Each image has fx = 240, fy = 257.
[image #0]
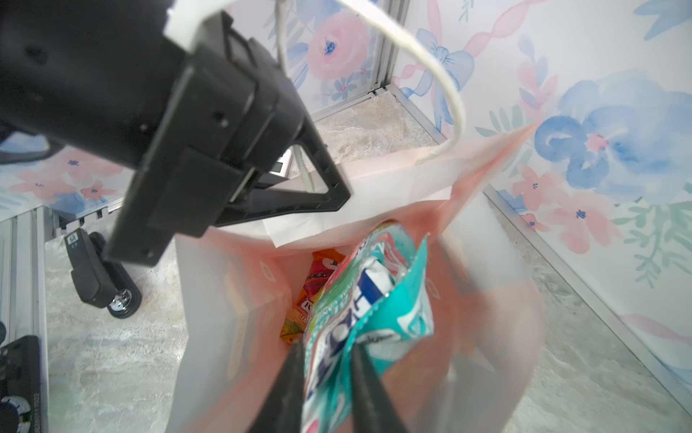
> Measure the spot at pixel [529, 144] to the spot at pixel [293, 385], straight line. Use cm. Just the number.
47
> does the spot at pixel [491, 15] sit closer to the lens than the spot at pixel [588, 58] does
no
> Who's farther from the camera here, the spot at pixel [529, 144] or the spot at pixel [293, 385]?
spot at pixel [529, 144]
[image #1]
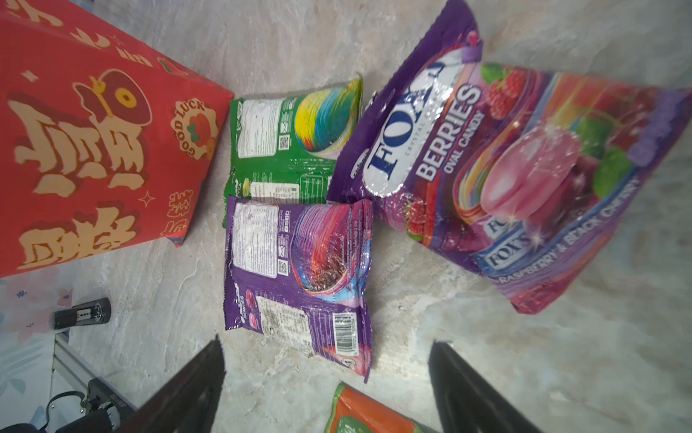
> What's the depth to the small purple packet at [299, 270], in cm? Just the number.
19
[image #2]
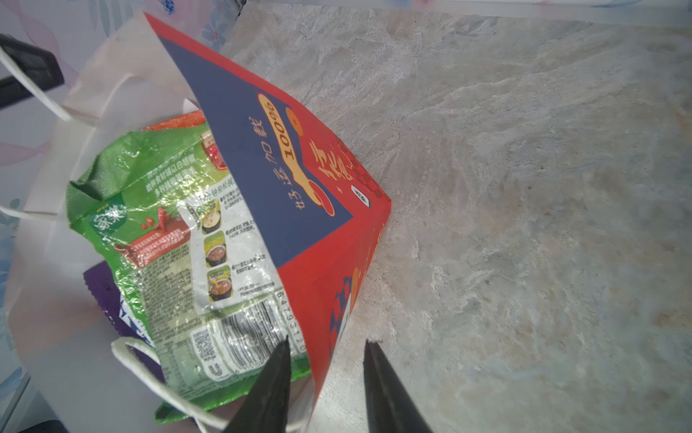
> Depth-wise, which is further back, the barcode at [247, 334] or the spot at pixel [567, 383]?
spot at pixel [567, 383]
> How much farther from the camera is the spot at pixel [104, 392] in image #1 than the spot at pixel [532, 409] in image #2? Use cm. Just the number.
17
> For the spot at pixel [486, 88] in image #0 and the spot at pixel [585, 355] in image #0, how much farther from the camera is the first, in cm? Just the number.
7
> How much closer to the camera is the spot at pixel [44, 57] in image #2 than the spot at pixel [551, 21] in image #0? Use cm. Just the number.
18
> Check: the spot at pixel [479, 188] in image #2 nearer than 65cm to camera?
yes
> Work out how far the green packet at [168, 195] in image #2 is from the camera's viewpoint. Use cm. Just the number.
13
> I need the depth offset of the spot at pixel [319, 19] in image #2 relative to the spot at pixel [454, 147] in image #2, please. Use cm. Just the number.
13
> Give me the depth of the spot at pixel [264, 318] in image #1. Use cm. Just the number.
23
